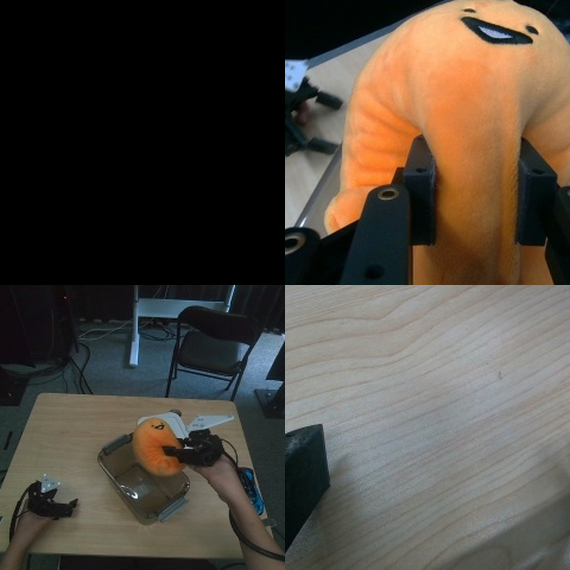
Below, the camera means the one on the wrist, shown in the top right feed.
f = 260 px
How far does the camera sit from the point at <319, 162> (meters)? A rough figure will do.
Approximately 0.40m.

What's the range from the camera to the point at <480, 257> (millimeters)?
It's 84mm away.

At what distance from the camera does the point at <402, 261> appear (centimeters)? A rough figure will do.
I'd estimate 5cm.

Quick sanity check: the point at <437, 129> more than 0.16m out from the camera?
no

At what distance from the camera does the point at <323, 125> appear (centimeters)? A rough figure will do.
I'd estimate 44cm.

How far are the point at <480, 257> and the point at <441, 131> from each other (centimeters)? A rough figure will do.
That's roughly 4cm.

